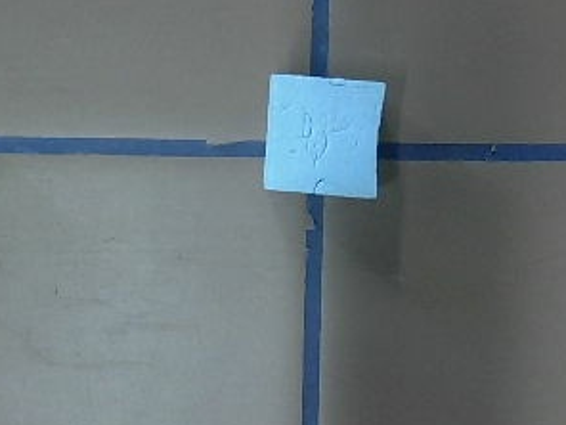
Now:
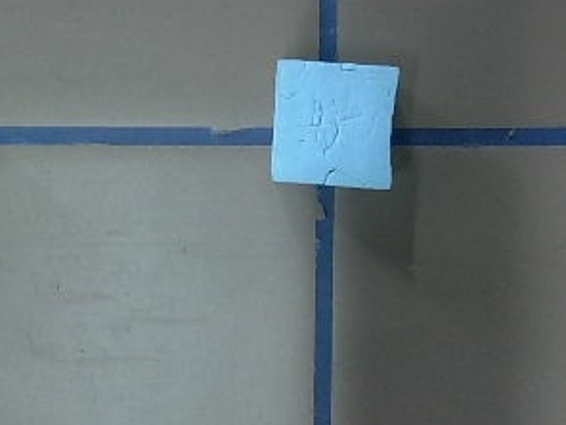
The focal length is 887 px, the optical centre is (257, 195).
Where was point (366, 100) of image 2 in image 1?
[354, 114]
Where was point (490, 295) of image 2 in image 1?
[473, 305]
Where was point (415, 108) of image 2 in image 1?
[402, 123]
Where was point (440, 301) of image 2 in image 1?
[425, 310]
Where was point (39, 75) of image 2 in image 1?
[42, 88]
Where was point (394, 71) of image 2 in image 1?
[381, 86]
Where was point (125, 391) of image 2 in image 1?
[119, 394]
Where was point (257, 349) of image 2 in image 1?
[247, 354]
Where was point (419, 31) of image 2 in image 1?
[406, 51]
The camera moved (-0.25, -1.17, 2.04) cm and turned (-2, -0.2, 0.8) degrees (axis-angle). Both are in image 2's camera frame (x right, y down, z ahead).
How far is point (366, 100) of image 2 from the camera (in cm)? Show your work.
In image 1: (354, 114)
Lens distortion: small
Without the rotation = (354, 114) rotated by (2, 0.2, -0.8) degrees = (356, 81)
Shift in y = 81 - 100 = -19 px
Pixels from centre = 81 - 195 = -114 px
Depth = (focal length * move down - pixels from centre * move ahead) / shift = (887 * (-1.17) - (-114) * 2.04) / (-19) = (-1037.79 - (-232.56)) / (-19) = -805.23 / (-19) = 42.4 cm
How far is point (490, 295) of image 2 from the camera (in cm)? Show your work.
In image 1: (473, 305)
Lens distortion: small
Without the rotation = (473, 305) rotated by (2, 0.2, -0.8) degrees = (477, 271)
Shift in y = 271 - 295 = -24 px
Pixels from centre = 271 - 195 = 76 px
Depth = (focal length * move down - pixels from centre * move ahead) / shift = (887 * (-1.17) - 76 * 2.04) / (-24) = (-1037.79 - 155.04) / (-24) = -1192.83 / (-24) = 49.7 cm
